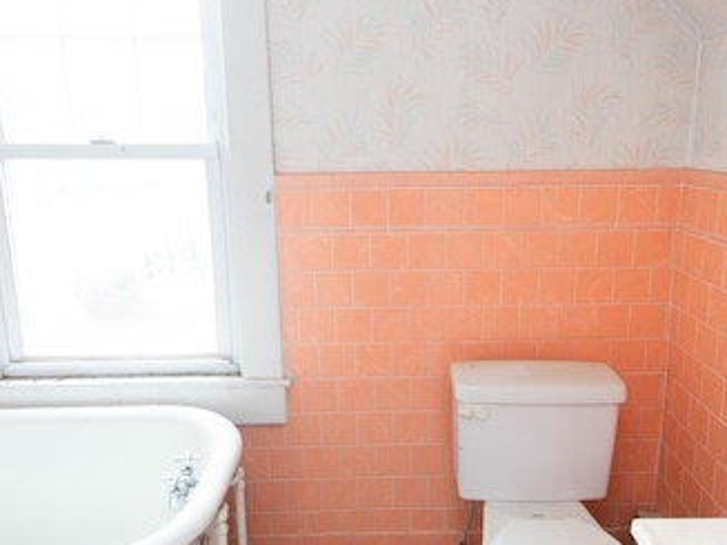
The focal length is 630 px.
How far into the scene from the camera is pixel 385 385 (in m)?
2.00

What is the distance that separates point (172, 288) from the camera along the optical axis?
207 cm

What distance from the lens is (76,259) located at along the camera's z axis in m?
2.07

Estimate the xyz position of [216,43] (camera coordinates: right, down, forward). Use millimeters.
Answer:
(-422, -664, 1867)

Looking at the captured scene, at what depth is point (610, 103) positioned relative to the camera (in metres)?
1.82

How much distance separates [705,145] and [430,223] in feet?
2.66

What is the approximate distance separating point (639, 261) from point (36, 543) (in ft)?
6.56

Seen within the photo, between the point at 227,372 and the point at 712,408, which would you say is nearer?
the point at 712,408

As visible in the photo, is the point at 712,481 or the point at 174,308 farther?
the point at 174,308

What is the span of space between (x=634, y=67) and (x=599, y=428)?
3.39 ft

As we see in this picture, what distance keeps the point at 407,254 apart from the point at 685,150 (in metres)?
0.88

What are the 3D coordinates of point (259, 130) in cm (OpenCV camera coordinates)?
(-29, -40, 182)

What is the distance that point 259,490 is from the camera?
2075mm

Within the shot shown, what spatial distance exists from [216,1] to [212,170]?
18.8 inches

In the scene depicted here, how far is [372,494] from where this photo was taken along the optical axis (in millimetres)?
2081

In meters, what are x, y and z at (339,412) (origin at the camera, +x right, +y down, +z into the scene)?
(-0.07, 0.45, 2.02)

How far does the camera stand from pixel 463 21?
1.78 meters

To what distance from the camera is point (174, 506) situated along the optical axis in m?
1.63

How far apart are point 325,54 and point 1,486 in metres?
1.59

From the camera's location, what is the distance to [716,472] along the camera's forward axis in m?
1.69
